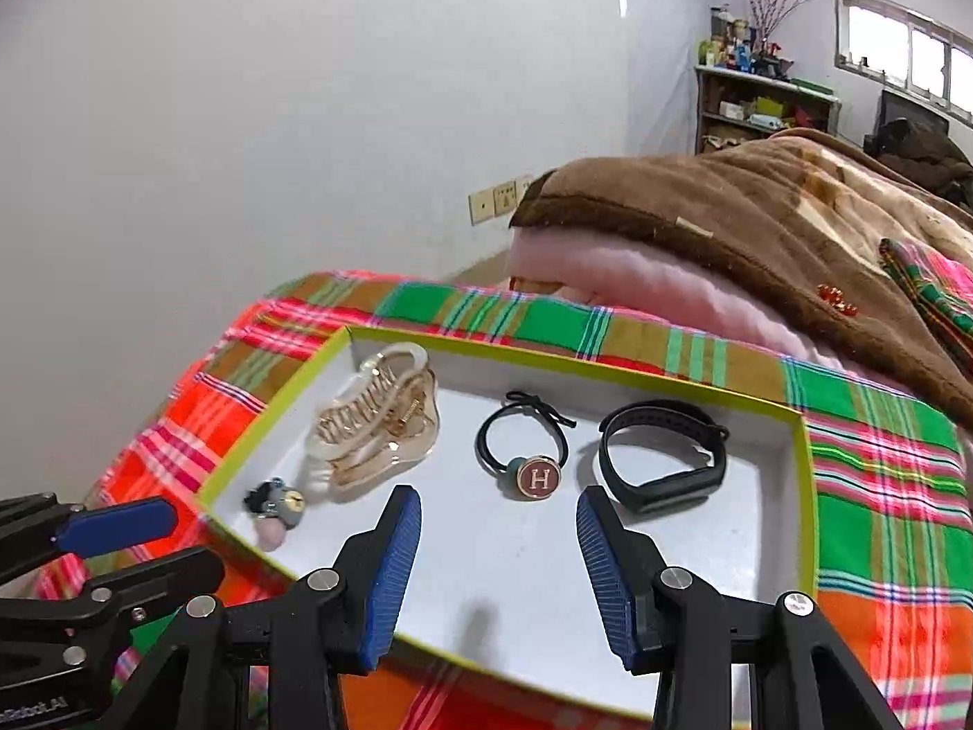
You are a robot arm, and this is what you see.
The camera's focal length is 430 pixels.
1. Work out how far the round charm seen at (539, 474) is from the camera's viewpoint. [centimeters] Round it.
Roughly 19 cm from the viewpoint.
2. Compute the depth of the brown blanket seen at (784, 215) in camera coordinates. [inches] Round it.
It's 16 in away.
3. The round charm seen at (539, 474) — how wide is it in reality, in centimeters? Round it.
The round charm seen at (539, 474): about 2 cm.
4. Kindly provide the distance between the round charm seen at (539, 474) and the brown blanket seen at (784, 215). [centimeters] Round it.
Approximately 49 cm.
